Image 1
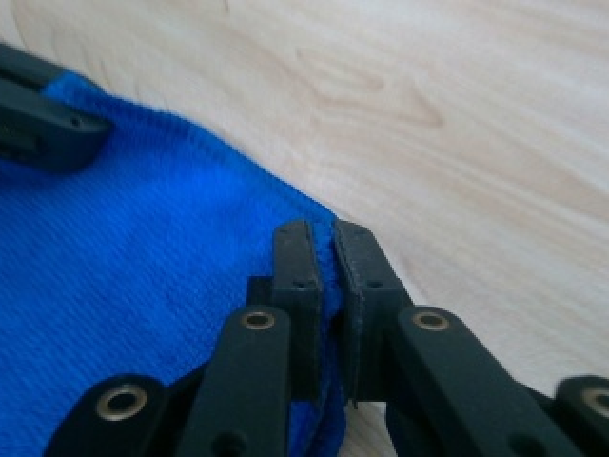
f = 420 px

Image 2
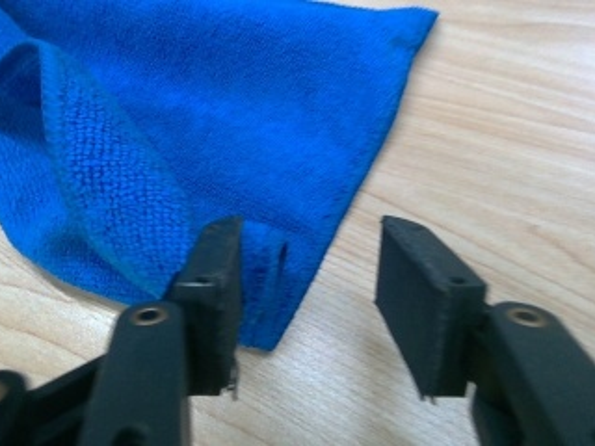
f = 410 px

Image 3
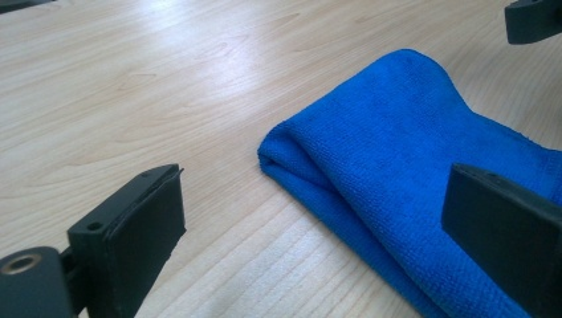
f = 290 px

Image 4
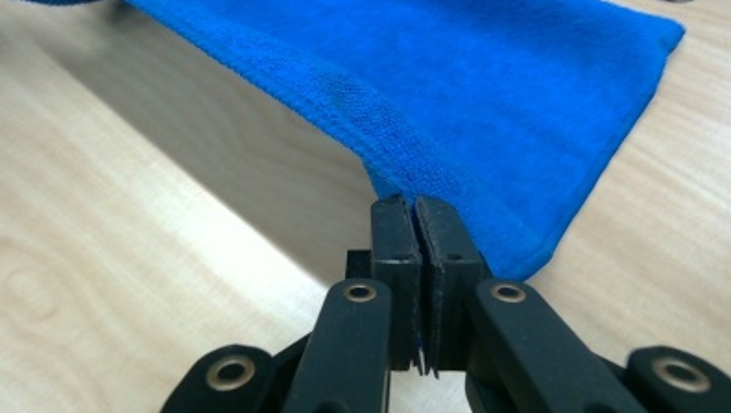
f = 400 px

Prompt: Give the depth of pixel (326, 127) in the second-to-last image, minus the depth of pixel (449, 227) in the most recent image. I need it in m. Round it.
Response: 0.07 m.

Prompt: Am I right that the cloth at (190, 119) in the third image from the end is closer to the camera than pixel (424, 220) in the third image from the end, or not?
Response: No.

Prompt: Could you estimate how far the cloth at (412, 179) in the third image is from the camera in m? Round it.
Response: 0.16 m.

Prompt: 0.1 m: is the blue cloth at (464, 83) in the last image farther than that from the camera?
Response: Yes.

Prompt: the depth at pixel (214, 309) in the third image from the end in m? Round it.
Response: 0.07 m.

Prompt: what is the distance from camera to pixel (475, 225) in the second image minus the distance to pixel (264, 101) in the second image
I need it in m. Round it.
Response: -0.03 m.

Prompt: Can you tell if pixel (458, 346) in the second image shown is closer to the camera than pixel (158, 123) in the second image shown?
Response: Yes.

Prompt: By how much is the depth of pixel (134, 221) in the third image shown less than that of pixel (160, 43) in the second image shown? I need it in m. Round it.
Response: 0.11 m.

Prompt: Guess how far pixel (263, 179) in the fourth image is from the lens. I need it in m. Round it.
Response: 0.17 m.

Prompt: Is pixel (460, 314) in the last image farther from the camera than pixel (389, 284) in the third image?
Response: No.

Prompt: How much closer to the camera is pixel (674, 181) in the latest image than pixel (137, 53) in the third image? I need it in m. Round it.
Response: 0.08 m.

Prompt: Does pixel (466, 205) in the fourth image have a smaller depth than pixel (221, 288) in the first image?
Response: No.

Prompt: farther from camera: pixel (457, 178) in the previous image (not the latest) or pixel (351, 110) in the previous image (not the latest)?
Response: Pixel (351, 110) in the previous image (not the latest).

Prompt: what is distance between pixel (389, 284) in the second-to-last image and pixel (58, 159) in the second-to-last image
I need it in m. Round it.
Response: 0.21 m.

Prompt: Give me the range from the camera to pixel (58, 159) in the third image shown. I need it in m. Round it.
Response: 0.18 m.

